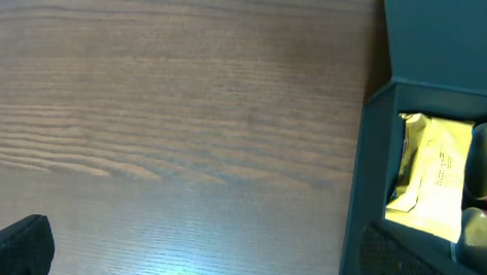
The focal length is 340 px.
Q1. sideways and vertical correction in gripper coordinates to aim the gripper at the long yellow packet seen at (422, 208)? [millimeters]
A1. right by 200, then down by 135

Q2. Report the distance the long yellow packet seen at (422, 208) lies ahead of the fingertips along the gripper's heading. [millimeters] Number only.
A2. 162

